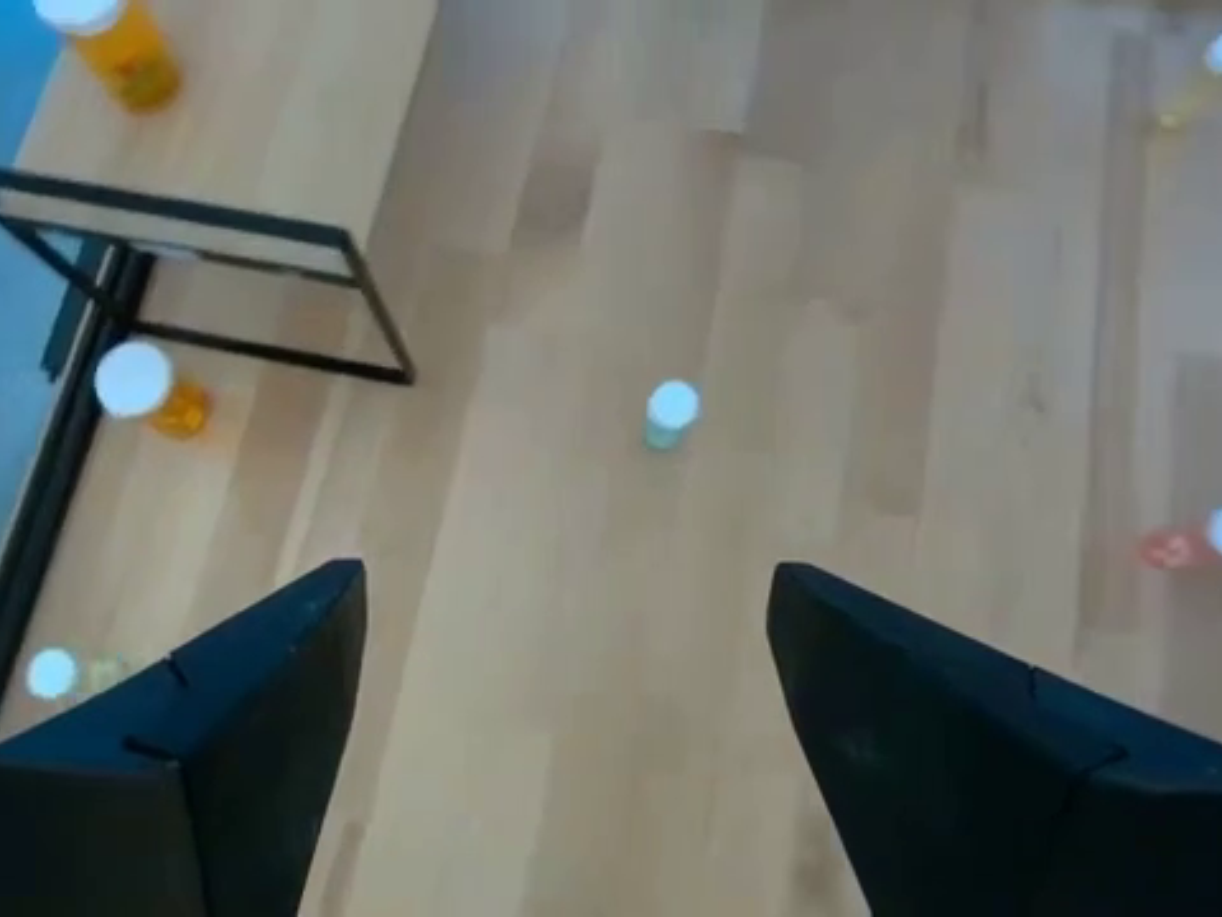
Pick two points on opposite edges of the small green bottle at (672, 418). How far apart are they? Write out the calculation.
Actual size ≈ 4.0 cm
Endpoints: (672, 380), (672, 447)
Size in pixels = 447 - 380 = 67 px
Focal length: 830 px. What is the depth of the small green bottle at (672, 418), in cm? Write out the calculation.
Depth = focal length · actual size / size in pixels = 830 · 4.0 / 67 = 49.6 cm
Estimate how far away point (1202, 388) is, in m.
0.50
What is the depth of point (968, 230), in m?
0.54
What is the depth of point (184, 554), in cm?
51.8
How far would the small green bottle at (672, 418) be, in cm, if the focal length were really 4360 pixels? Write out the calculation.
Depth = focal length · actual size / size in pixels = 4360 · 4.0 / 67 = 260.3 cm
